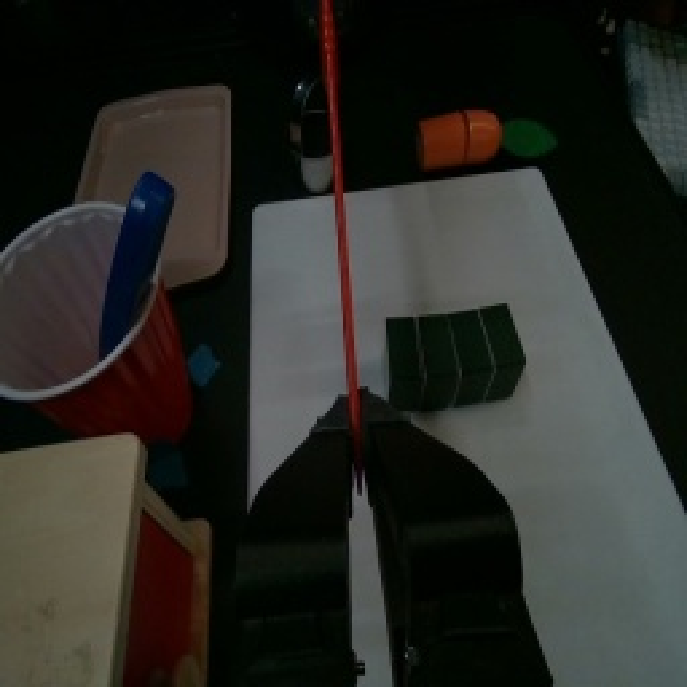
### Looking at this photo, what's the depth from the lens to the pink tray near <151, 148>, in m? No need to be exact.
It's roughly 0.43m from the lens.

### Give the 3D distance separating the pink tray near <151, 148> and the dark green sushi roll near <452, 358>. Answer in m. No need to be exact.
Close to 0.36m.

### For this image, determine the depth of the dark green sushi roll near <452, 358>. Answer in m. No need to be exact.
It's about 0.26m away.

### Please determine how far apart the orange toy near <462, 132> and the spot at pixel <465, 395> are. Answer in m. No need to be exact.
It comes to 0.20m.

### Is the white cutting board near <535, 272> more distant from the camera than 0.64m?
No.

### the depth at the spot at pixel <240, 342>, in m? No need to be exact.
It's 0.33m away.

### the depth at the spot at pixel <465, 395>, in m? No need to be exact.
Around 0.28m.

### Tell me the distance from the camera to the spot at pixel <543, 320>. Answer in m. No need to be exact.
Somewhere near 0.32m.

